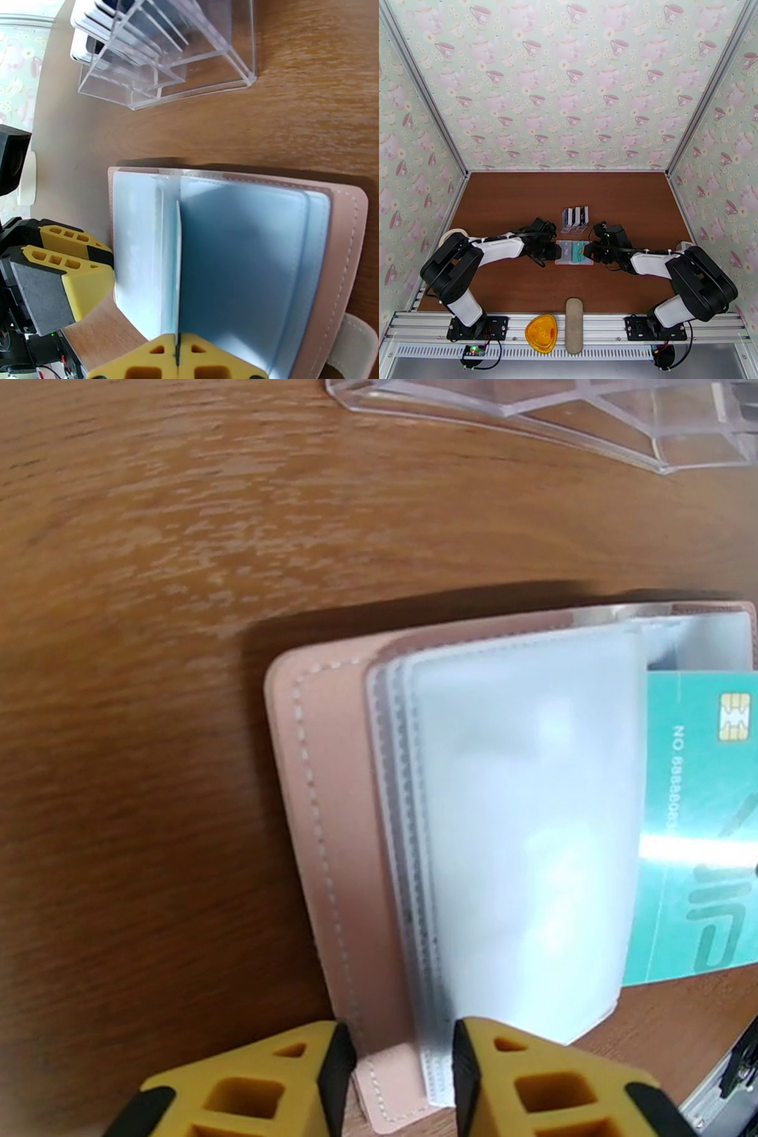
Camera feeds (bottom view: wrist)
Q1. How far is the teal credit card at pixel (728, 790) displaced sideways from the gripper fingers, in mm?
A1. right: 69 mm

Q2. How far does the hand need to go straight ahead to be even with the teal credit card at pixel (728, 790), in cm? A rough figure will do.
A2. about 3 cm

